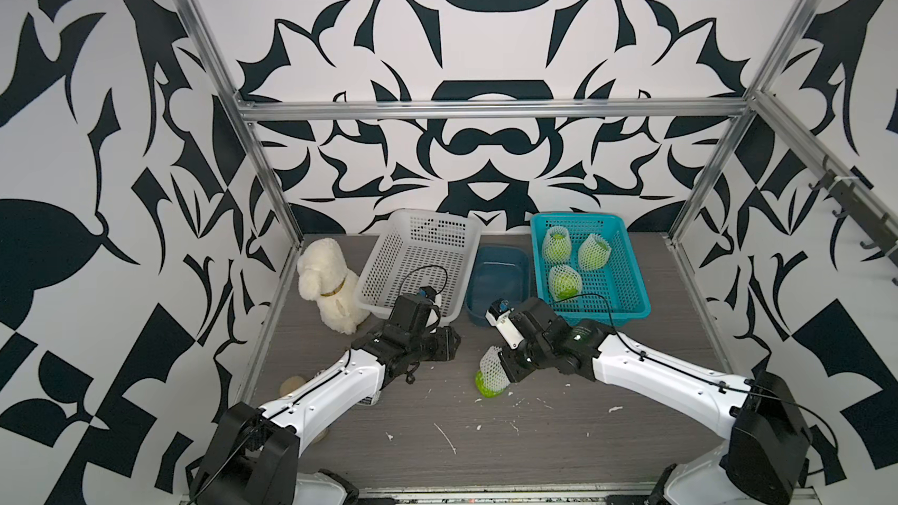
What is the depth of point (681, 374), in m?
0.498
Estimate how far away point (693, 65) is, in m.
0.885
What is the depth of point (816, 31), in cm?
78.5
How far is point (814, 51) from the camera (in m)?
0.781
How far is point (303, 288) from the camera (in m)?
0.880
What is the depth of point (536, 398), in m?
0.910
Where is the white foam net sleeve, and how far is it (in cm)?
(557, 245), 110.3 cm
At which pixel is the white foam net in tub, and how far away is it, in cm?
(594, 253), 109.7 cm
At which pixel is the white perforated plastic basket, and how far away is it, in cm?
(434, 252), 117.4 cm
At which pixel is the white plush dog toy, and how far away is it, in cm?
(323, 277), 88.8 cm
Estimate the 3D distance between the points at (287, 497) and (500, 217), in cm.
93.1
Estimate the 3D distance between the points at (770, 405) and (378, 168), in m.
0.969
